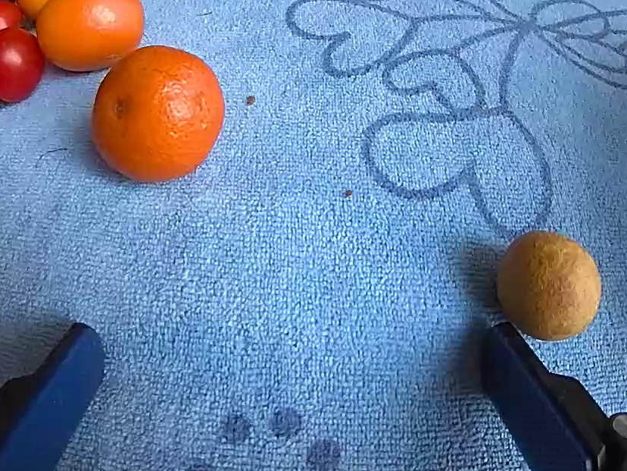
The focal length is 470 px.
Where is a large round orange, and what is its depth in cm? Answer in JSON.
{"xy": [159, 107], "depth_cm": 11.2}
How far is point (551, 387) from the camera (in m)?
0.074
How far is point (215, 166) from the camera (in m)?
0.137
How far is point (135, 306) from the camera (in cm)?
11.3
